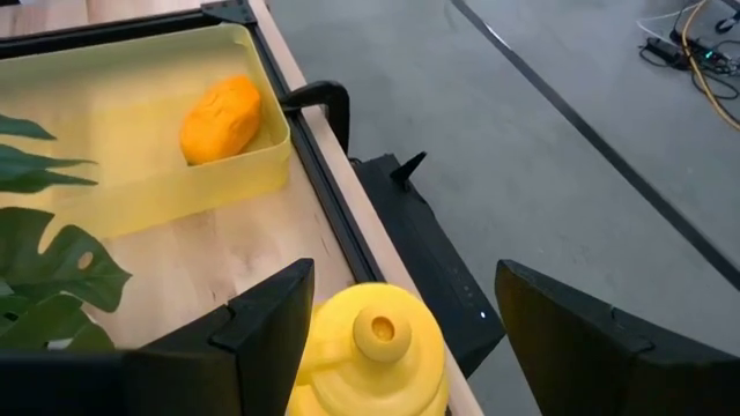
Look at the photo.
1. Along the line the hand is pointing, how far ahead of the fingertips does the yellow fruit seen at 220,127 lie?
About 25.8 cm.
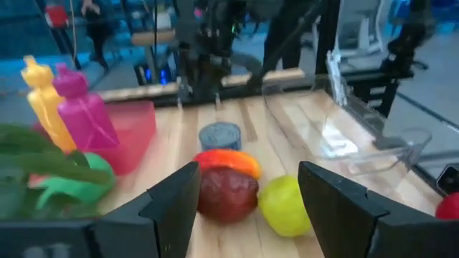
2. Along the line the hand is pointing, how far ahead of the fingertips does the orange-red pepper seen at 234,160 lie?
About 23.4 cm.
